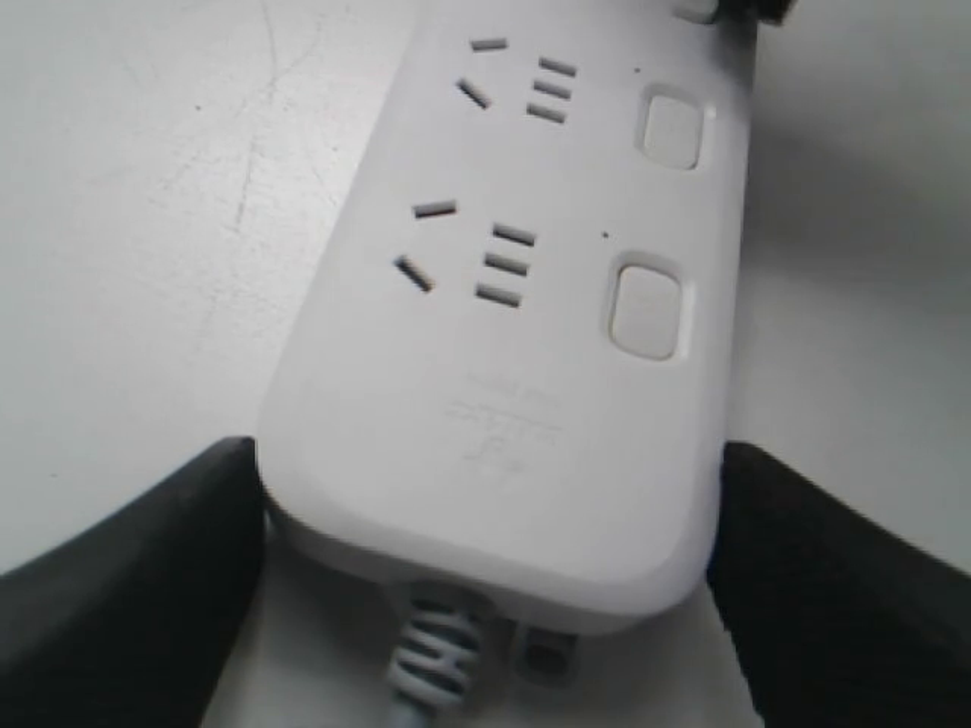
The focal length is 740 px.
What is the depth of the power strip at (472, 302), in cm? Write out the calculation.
Real size ≈ 6.9 cm
Endpoints: (311, 289), (732, 324)
Size in pixels = √((732 - 311)² + (324 - 289)²) = 422 px
Depth = focal length × real size / size in pixels = 740 × 6.9 / 422 = 12.1 cm
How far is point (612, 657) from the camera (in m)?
0.121
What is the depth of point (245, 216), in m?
0.148
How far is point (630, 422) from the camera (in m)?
0.112
